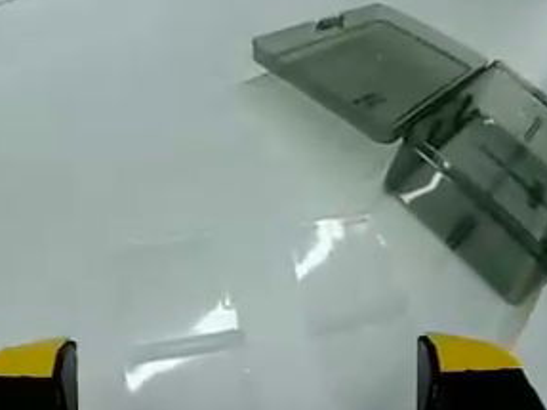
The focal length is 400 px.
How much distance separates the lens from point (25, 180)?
0.19 metres

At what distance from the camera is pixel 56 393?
7.8 centimetres

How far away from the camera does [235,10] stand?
33.4 cm

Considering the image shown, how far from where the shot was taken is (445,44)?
0.979 ft

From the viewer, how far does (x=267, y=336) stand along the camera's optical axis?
16.9 centimetres

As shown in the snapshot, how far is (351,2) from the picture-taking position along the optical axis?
0.39 m

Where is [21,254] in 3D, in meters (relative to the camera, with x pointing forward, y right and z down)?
(0.166, -0.121, 0.027)

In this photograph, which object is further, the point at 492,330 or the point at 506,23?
the point at 506,23

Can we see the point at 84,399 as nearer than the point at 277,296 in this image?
Yes

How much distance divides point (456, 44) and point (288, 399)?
0.29m

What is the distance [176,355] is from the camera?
0.16 meters

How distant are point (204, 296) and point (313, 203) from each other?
0.08 m

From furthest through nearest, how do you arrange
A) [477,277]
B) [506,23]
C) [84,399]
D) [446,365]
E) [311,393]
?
[506,23], [477,277], [311,393], [84,399], [446,365]

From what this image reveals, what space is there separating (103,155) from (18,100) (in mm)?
88

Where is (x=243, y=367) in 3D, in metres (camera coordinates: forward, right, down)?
(0.159, -0.012, 0.068)

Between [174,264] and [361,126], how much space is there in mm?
122

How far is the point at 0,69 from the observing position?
24.0cm

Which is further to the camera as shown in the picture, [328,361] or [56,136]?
[56,136]

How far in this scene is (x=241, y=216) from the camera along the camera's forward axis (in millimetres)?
204

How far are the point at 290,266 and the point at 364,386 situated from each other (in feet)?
0.22

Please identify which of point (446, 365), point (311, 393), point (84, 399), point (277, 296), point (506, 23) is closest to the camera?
point (446, 365)

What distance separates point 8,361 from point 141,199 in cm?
12.4

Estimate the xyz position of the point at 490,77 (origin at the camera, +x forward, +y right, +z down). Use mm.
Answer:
(274, 175, -96)
